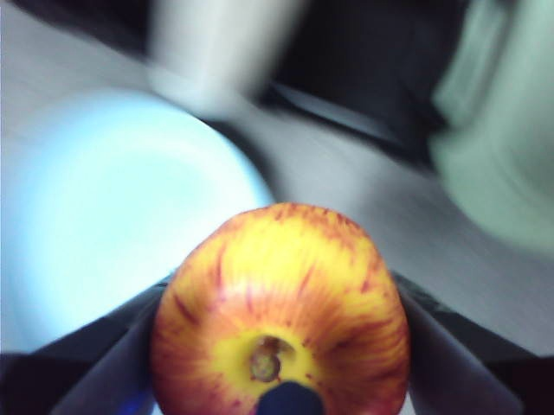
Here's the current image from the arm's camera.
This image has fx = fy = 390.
sensor-to-apple @ <281, 312> distance (centimeters): 8.3
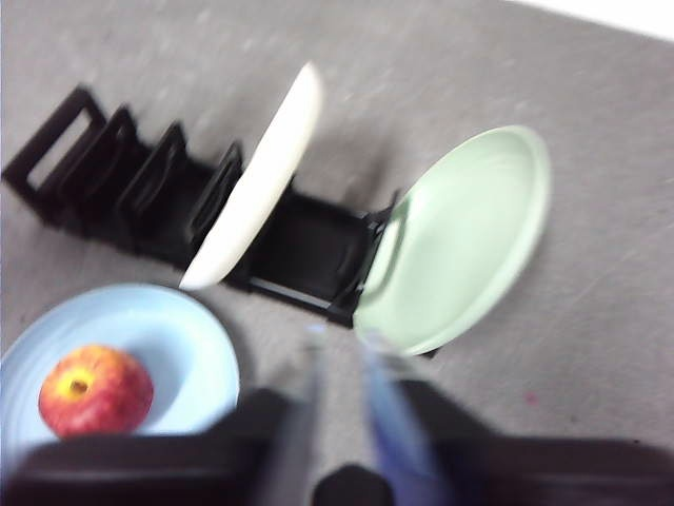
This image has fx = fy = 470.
sensor-to-blue plate @ <185, 348> distance (centimeters): 41.9
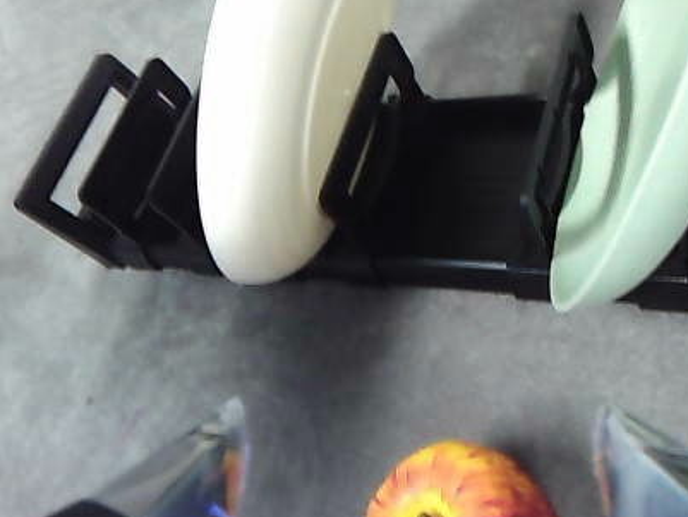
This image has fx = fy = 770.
sensor-to-point <577, 296> distance (centimeters): 25.5
